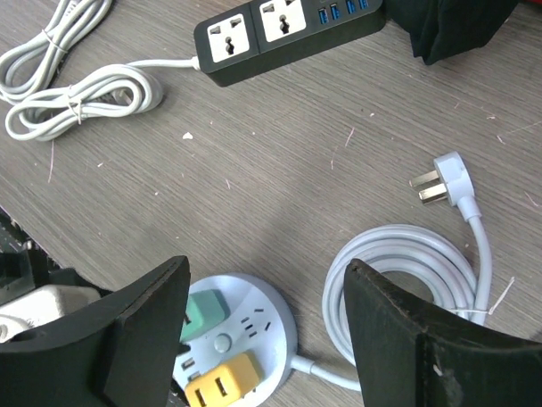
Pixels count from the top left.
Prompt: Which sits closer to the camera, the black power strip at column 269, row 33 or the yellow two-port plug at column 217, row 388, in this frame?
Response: The yellow two-port plug

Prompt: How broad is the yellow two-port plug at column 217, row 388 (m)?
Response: 0.025m

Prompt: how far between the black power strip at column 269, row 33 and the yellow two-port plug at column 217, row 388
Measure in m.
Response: 0.274m

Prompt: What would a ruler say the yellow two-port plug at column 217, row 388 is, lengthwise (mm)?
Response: 55mm

